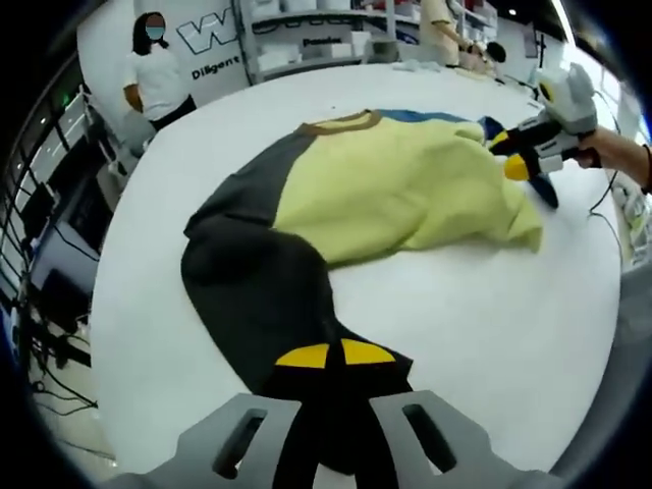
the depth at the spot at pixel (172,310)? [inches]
approximately 5.7 inches

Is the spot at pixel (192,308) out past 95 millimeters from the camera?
yes

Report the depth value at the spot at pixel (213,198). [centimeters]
approximately 18.7 centimeters

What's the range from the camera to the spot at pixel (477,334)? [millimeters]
approximately 113 millimeters

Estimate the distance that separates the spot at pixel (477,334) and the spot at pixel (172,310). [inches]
approximately 9.3 inches

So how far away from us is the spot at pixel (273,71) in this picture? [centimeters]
approximately 137.6 centimeters

